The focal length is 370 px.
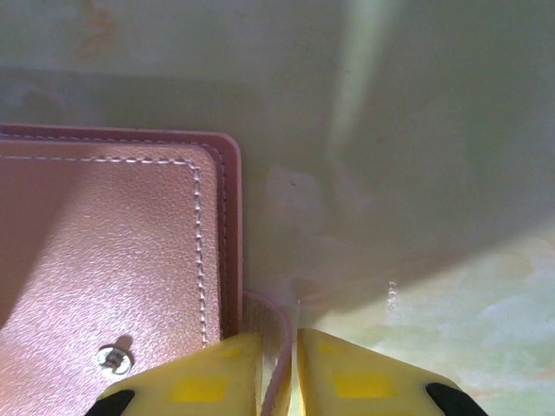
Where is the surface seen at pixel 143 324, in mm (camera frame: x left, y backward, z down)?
(30, -82, 26)

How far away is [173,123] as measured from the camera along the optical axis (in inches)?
3.25

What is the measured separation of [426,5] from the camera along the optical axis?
6.9 cm

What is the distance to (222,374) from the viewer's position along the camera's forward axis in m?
0.07

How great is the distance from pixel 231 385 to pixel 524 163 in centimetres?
7.4

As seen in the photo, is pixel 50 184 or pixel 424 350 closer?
pixel 50 184

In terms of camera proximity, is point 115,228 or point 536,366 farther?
point 536,366

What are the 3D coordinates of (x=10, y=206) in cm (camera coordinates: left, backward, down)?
(5.5, -7.4, 0.0)

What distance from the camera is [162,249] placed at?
75 mm

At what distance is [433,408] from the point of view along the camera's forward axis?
0.06 m

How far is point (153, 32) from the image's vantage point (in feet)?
0.25

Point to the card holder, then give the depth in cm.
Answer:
[91,251], 7.7 cm

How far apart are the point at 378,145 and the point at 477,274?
40mm

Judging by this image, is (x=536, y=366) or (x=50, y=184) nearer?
(x=50, y=184)

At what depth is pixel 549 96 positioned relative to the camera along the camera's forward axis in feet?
0.24

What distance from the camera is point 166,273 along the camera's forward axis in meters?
0.08

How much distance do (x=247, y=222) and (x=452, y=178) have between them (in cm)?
4.7

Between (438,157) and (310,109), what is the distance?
2.9 centimetres
